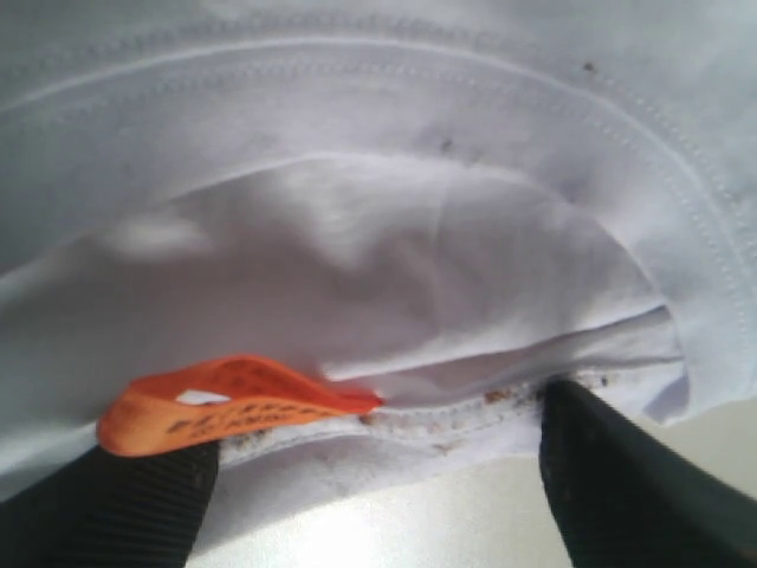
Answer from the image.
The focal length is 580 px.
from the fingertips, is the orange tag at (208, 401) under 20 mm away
no
